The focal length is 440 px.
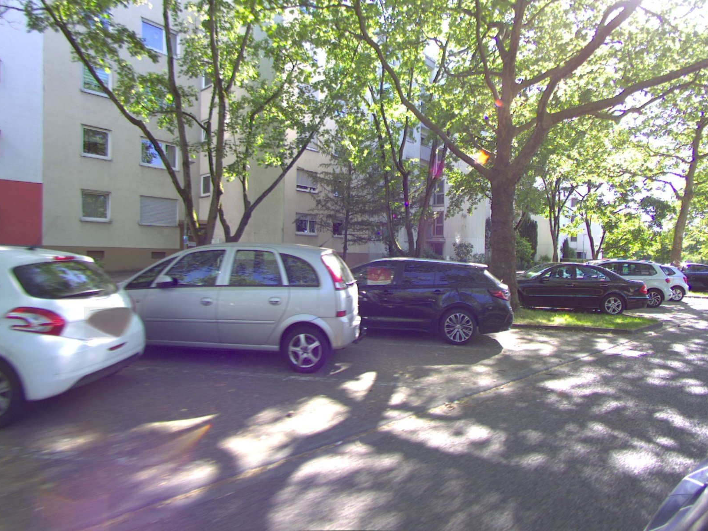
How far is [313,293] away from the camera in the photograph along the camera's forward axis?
5615mm

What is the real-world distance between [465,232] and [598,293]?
1027 inches

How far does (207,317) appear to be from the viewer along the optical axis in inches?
224

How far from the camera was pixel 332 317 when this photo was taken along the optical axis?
561cm

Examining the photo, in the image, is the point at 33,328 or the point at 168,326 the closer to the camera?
the point at 33,328

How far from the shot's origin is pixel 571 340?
329 inches

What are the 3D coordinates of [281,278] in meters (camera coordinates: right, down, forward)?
(-0.94, 0.17, 5.67)

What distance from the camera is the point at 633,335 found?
30.2ft

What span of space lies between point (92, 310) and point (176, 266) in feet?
5.93

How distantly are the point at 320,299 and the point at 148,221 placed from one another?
731 inches

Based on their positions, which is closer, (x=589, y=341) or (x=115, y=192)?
(x=589, y=341)

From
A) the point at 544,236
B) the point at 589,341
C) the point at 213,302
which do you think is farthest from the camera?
the point at 544,236

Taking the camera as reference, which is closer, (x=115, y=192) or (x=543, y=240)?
(x=115, y=192)

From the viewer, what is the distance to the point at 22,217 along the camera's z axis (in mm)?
17516

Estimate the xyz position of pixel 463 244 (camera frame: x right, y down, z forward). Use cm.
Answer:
(873, -164, 3529)

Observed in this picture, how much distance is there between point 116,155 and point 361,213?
47.3 feet

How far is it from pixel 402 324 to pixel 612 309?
774 cm

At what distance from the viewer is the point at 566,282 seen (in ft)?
40.8

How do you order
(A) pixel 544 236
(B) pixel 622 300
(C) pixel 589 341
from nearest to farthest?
(C) pixel 589 341 < (B) pixel 622 300 < (A) pixel 544 236

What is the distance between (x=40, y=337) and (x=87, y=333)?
0.42m

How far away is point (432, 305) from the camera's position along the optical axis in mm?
7806

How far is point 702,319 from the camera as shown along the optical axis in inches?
480

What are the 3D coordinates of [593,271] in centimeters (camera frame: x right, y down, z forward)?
(741, 17, 1374)
